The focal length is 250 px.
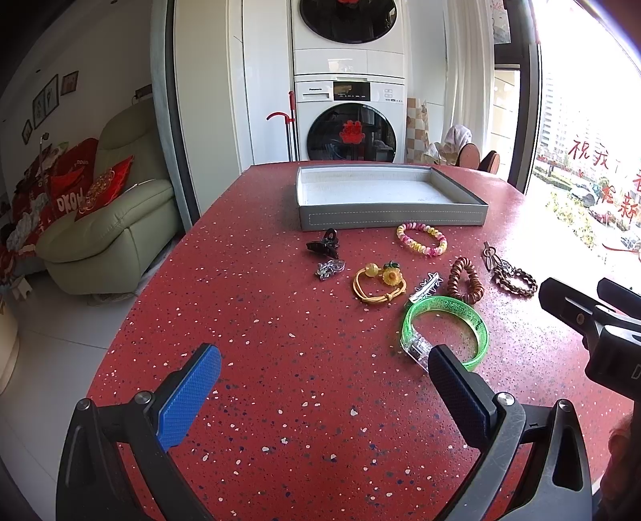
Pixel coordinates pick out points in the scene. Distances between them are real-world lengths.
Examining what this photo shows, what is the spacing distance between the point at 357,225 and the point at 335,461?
0.877 ft

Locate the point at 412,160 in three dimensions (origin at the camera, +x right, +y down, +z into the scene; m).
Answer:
(0.539, -0.688, 1.311)

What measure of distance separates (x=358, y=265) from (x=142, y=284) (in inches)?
50.56

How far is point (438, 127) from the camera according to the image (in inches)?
47.74

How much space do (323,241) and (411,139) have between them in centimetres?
133.5

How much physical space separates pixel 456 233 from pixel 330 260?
0.194 metres

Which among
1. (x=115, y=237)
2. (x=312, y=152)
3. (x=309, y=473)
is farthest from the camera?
(x=312, y=152)

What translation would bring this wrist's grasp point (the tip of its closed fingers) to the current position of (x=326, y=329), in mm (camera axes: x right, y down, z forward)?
(3, 10, 65)

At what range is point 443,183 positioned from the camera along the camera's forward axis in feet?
1.420

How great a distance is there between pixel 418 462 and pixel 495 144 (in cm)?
174.5

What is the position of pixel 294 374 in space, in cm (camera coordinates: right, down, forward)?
(-2.1, 7.1, 16.5)

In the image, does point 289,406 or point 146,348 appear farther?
point 146,348

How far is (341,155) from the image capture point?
1.246 m

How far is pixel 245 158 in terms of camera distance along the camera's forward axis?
3.547ft

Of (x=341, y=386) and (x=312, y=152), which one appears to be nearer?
(x=341, y=386)

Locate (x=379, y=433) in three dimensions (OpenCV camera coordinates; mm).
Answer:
(34, 98, 127)

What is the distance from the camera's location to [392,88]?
1.001 metres

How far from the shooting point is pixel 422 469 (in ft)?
0.341

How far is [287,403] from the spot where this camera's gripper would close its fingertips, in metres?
0.058

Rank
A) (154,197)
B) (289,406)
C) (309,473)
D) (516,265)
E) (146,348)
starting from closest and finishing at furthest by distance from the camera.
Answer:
(309,473)
(289,406)
(146,348)
(516,265)
(154,197)

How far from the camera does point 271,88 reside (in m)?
1.009

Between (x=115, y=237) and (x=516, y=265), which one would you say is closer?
(x=516, y=265)

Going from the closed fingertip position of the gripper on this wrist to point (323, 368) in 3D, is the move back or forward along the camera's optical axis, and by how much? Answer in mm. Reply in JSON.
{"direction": "forward", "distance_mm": 37}

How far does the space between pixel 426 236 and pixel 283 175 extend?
1.225 ft

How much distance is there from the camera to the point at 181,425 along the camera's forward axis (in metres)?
0.065

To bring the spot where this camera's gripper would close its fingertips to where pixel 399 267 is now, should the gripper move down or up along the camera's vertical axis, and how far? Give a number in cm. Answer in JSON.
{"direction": "up", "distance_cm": 4.2}

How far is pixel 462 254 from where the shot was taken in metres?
0.271
